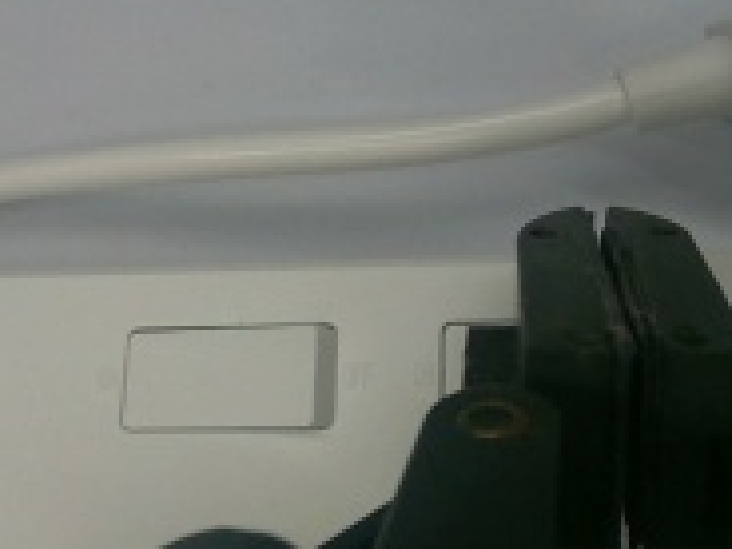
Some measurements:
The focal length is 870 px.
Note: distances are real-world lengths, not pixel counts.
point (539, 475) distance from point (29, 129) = 132 millimeters.
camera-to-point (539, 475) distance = 64 millimeters.
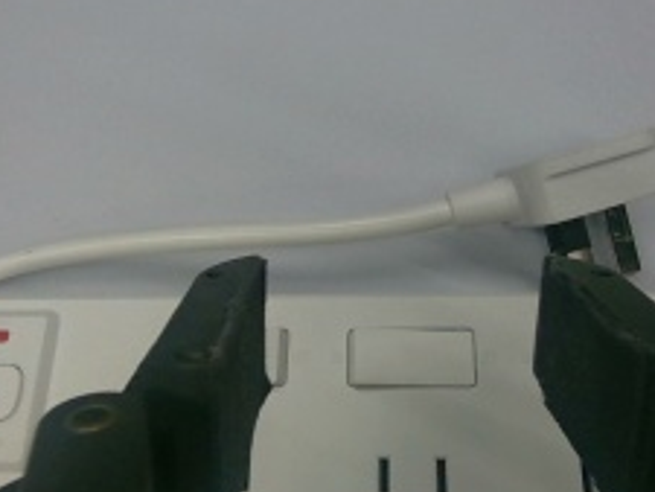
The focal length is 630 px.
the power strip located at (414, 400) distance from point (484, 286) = 47 millimeters.
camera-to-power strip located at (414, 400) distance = 141 millimeters.
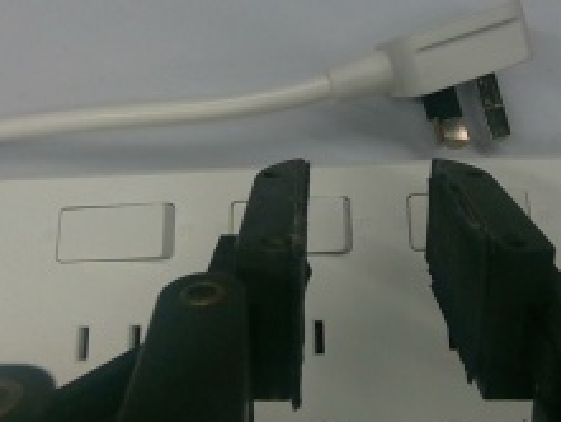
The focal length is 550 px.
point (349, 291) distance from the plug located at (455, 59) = 62 millimeters.
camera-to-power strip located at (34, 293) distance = 140 millimeters.
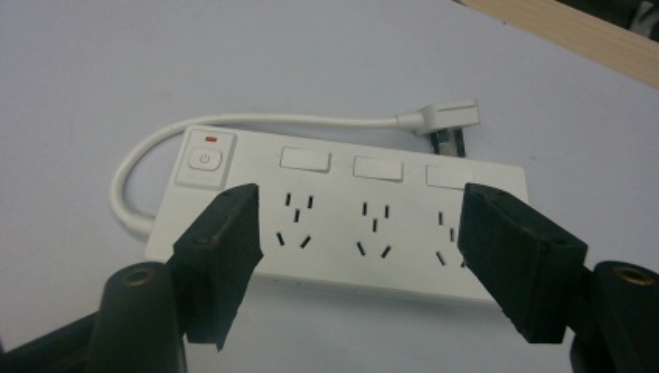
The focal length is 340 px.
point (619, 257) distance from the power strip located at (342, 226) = 181 millimeters.
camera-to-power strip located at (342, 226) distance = 186 millimeters.
